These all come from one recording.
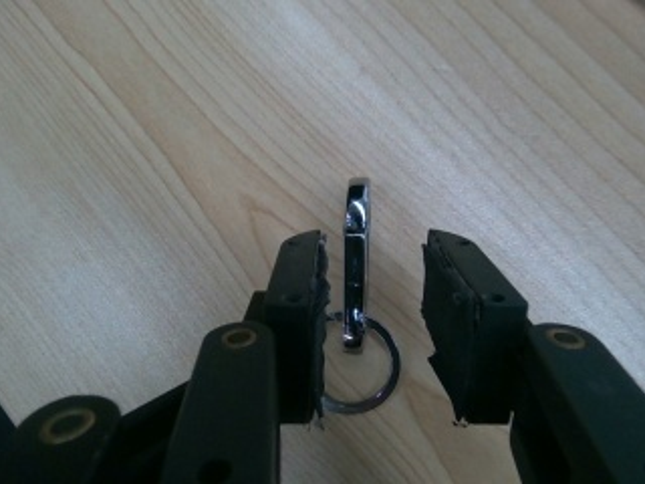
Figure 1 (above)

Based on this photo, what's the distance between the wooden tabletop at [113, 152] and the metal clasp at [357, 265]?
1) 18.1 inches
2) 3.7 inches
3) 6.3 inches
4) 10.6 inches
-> 2
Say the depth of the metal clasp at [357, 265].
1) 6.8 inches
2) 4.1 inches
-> 2
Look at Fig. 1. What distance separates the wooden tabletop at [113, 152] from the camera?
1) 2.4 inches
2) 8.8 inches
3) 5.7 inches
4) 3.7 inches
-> 3
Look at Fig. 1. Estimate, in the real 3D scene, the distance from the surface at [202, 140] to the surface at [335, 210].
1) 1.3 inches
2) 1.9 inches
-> 2
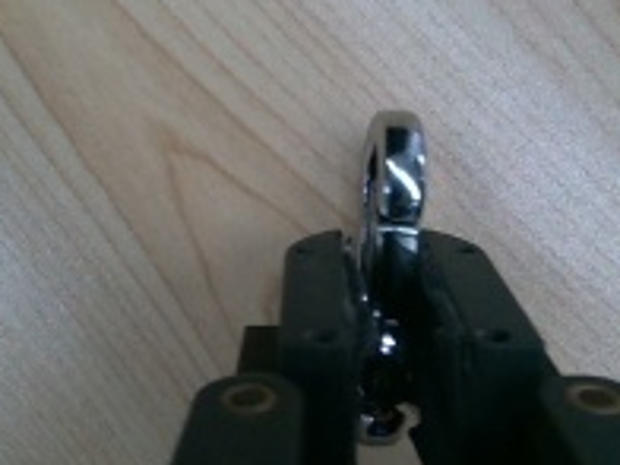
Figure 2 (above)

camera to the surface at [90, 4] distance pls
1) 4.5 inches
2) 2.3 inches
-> 1
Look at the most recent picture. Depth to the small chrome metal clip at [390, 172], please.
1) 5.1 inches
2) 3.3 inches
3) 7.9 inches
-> 2
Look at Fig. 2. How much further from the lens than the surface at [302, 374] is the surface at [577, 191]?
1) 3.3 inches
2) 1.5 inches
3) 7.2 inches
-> 2
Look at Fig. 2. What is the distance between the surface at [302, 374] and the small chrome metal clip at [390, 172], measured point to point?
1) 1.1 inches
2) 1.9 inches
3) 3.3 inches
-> 1
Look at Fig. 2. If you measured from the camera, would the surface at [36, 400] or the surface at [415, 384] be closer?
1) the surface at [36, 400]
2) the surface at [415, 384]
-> 2
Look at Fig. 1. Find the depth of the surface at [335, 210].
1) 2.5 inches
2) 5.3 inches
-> 2
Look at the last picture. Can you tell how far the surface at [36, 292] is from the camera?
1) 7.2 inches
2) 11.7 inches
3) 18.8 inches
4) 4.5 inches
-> 4
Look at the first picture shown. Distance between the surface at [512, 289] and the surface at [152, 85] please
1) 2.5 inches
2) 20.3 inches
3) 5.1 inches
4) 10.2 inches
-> 3
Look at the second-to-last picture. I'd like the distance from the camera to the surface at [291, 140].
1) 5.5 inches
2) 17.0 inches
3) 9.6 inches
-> 1
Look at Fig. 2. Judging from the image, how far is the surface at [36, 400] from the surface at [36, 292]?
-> 0.7 inches
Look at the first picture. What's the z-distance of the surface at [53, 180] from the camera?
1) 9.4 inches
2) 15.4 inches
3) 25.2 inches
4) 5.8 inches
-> 4
